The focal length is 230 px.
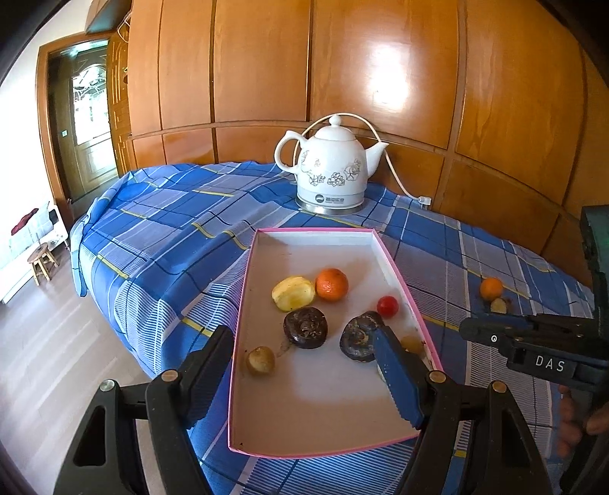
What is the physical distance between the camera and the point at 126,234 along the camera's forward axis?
406 millimetres

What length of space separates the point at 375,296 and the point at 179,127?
995 millimetres

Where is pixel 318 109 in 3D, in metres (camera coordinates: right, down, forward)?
(0.042, -0.423, 0.530)

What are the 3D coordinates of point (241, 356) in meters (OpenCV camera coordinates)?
(-0.058, 0.086, 0.205)

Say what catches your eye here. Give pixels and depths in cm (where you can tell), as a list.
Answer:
- white floral electric kettle [330,174]: 41.2 cm
- small red fruit [388,306]: 24.9 cm
- small stool [41,259]
- yellow fruit [293,293]: 26.2 cm
- pink-rimmed white tray [403,284]: 26.6 cm
- small tan fruit [260,360]: 19.1 cm

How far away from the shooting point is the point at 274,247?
36.0 centimetres

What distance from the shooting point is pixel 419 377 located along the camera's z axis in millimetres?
73

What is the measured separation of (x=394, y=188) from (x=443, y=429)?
2.020ft

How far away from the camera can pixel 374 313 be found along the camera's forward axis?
0.22 m

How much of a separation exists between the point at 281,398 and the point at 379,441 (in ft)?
0.32

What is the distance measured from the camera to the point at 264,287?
0.965 ft

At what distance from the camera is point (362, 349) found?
0.663ft

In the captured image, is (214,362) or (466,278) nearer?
(214,362)

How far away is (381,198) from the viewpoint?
1.808ft

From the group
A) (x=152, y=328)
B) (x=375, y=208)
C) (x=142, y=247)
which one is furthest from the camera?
(x=375, y=208)

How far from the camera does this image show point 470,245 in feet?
1.33

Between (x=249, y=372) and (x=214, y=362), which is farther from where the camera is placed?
(x=249, y=372)

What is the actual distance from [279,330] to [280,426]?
0.10 meters
